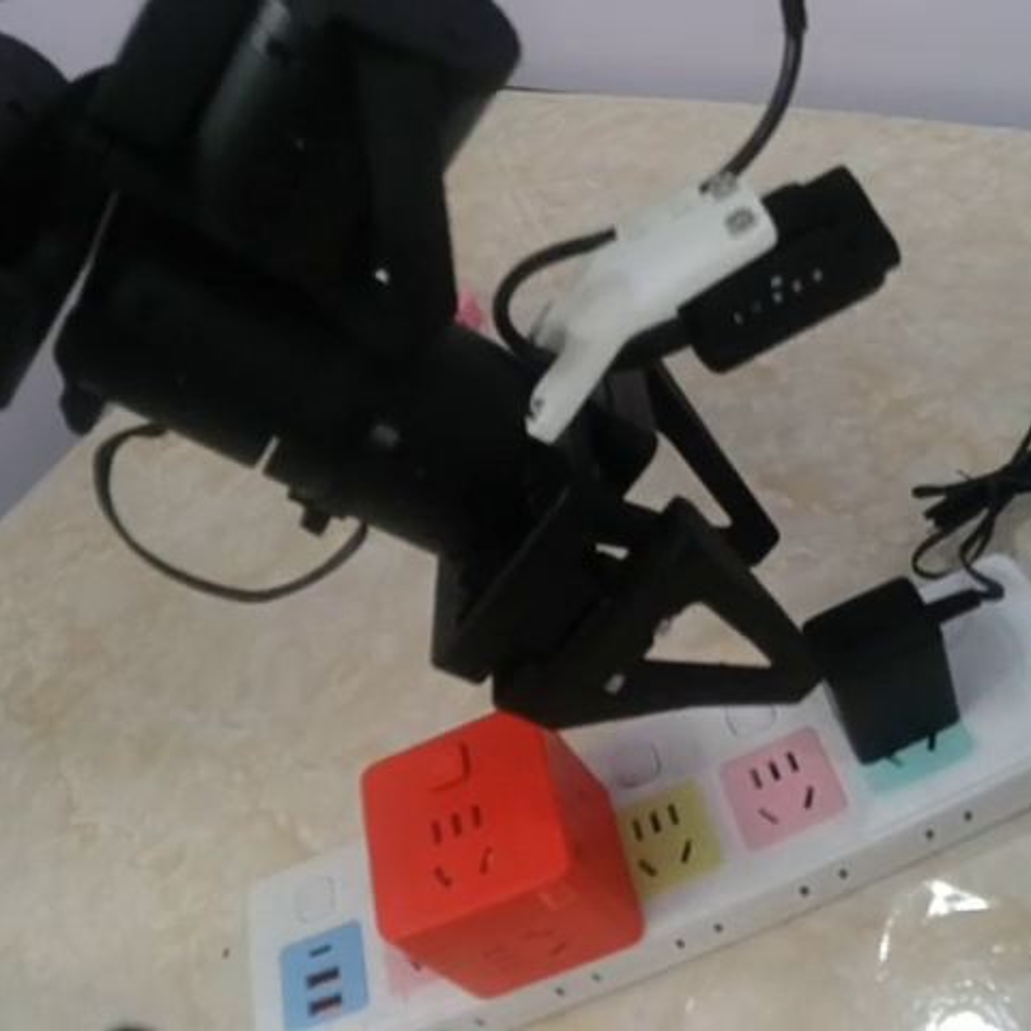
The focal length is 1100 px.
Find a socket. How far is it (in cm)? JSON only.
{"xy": [782, 785], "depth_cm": 33.5}
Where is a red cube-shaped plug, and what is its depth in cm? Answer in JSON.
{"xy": [505, 890], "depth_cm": 28.0}
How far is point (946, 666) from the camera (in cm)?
30.7
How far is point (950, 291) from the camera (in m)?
0.506
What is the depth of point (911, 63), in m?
0.615
